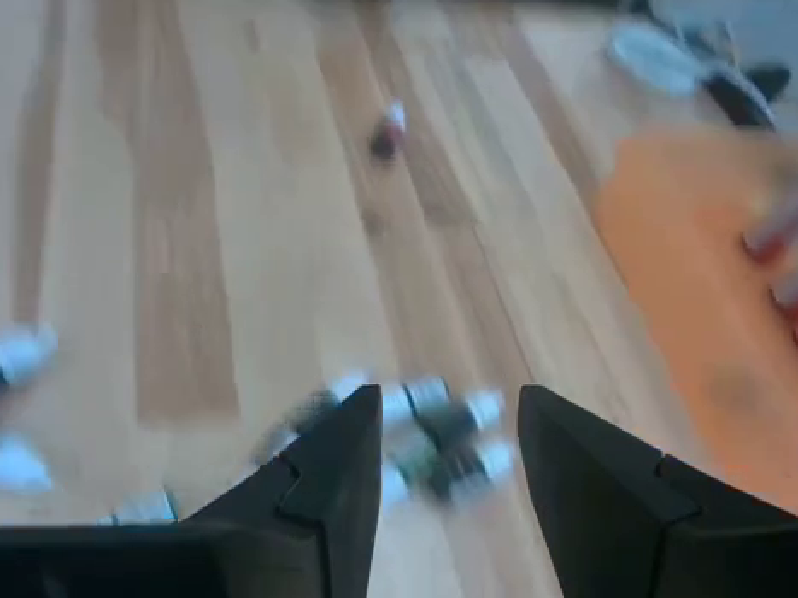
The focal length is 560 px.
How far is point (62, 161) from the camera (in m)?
0.323
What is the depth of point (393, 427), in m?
0.278
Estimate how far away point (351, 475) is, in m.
0.072
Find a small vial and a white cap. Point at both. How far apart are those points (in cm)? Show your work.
Small vial: at (474, 467), depth ~ 26.6 cm
White cap: at (23, 349), depth ~ 24.6 cm
Gap across the image ~ 21.2 cm
Depth gap = 26.6 - 24.6 = 2.0 cm
Straight-line distance = sqrt(gap across the image**2 + depth gap**2) = sqrt(21.2**2 + 2.0**2) = 21.3 cm
